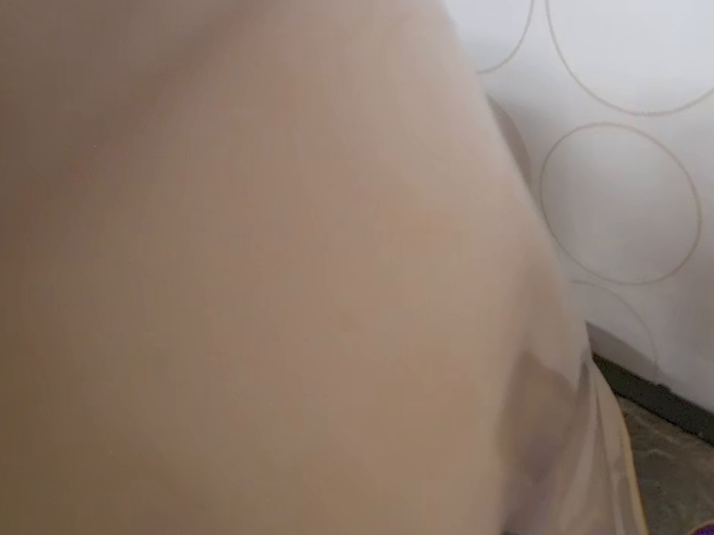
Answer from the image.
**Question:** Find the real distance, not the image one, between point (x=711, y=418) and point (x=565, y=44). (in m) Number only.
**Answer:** 0.237

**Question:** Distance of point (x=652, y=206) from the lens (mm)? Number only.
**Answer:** 270

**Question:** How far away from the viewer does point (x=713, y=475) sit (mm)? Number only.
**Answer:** 257

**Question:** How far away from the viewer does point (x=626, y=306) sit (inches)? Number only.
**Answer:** 12.6

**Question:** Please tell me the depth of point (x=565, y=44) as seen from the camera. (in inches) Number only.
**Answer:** 10.4

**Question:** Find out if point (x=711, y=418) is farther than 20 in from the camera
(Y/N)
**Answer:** N

